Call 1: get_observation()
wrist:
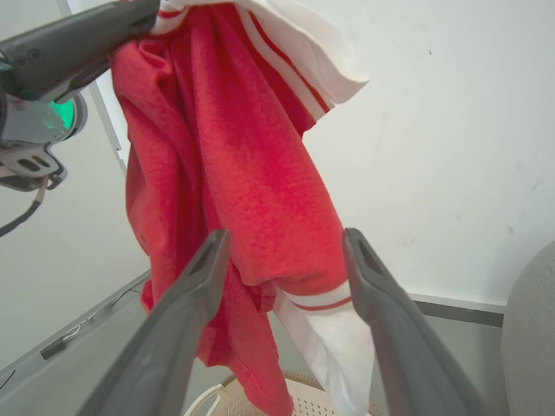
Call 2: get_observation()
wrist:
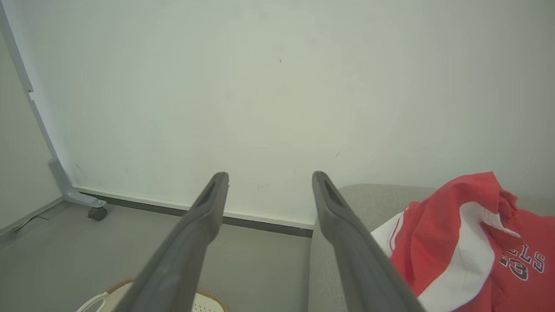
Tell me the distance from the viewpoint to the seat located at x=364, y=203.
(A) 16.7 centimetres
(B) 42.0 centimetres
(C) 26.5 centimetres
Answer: B
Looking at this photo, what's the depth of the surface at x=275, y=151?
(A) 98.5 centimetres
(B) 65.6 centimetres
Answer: B
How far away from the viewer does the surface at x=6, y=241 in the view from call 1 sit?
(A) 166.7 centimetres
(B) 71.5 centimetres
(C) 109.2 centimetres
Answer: B
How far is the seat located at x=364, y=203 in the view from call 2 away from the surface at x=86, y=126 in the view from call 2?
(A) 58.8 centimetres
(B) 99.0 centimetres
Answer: B
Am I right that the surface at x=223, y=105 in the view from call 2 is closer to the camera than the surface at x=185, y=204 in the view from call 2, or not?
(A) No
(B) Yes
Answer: B
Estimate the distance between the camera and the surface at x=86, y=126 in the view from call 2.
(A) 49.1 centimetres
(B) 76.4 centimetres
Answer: B
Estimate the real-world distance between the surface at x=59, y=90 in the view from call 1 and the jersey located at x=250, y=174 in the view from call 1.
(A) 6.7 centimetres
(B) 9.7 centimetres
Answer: B
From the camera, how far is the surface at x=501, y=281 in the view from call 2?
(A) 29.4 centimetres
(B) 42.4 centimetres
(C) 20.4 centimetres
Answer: C
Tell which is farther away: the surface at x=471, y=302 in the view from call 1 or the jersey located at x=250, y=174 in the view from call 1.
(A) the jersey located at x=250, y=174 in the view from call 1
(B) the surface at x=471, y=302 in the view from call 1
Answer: B
